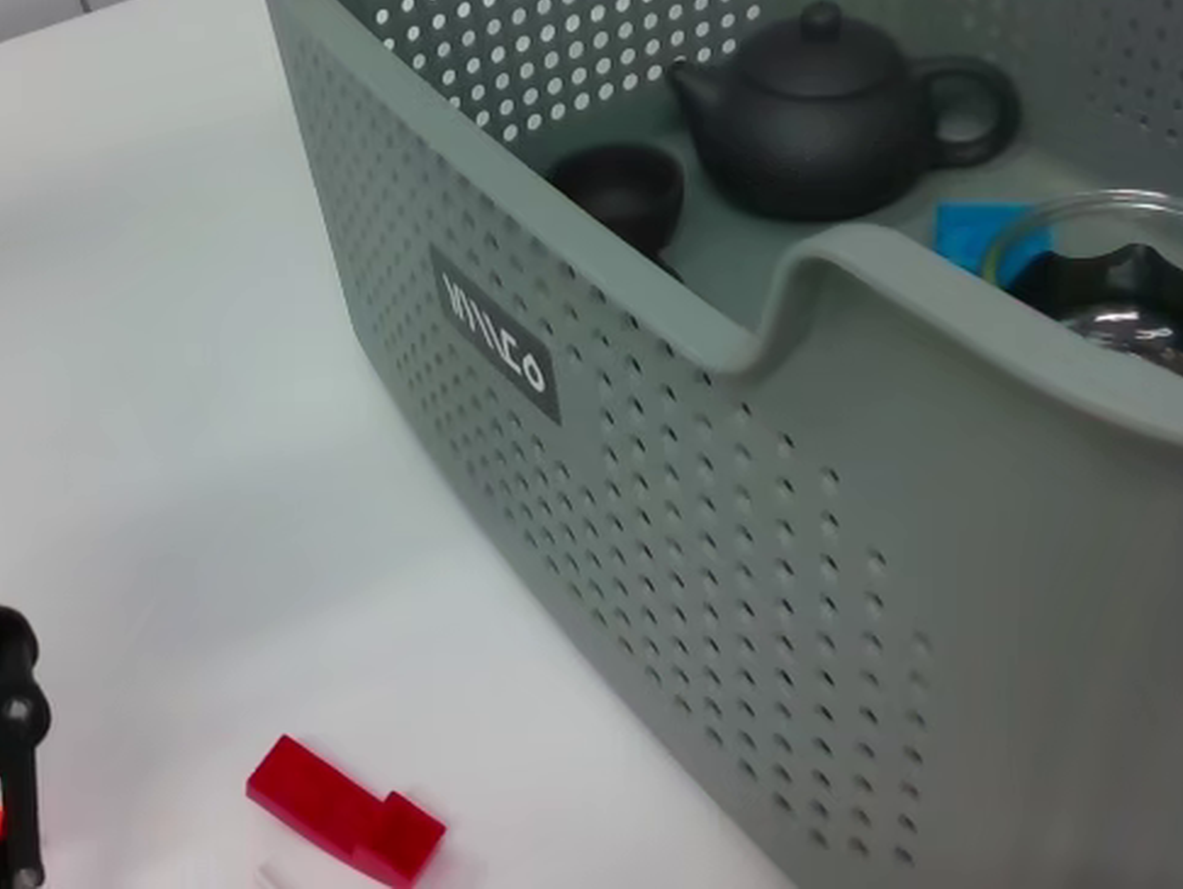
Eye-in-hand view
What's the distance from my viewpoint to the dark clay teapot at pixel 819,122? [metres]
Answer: Depth: 0.49 metres.
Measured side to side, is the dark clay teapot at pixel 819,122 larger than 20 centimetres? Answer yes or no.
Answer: no
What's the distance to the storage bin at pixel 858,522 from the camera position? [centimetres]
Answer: The depth is 23 centimetres.
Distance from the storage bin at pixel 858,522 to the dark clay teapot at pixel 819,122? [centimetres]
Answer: I get 28 centimetres.
